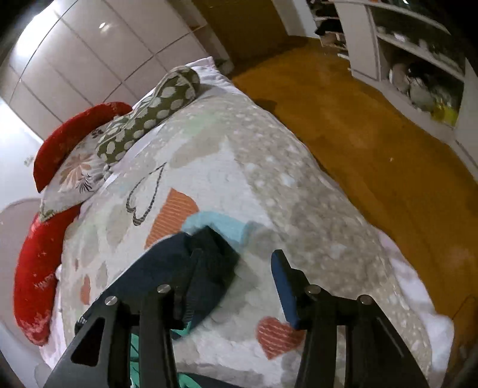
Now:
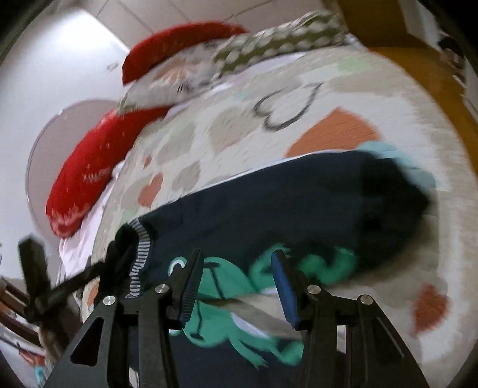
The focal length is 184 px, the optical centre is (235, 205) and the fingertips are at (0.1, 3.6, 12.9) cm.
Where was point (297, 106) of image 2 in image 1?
[149, 195]
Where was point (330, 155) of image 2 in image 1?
[166, 241]
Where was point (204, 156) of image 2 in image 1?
[107, 255]
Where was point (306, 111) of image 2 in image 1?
[154, 199]
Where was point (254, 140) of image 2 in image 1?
[130, 235]
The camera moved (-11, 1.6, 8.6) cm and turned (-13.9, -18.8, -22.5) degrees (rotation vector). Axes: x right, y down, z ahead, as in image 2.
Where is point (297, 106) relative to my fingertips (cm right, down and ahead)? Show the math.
Match in image 1: (149, 195)
Lens distortion: too large to triangulate
Depth by eye ≈ 23.2 cm
Right of the camera ≈ 9.1 cm
Down from the camera ≈ -14.7 cm
Offset = (right, down, depth) − fingertips = (9.1, -14.7, 23.2) − (0.1, 3.6, 12.9) = (9.0, -18.3, 10.3) cm
Between the fingers? no
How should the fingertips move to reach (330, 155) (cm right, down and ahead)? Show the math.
Match in image 1: (166, 241)
Lens distortion: too large to triangulate
Depth by eye ≈ 15.3 cm
Right of the camera ≈ 9.0 cm
Down from the camera ≈ -4.7 cm
Offset = (right, down, depth) − fingertips = (9.0, -4.7, 15.3) − (0.1, 3.6, 12.9) = (8.9, -8.3, 2.4) cm
Between the fingers? no
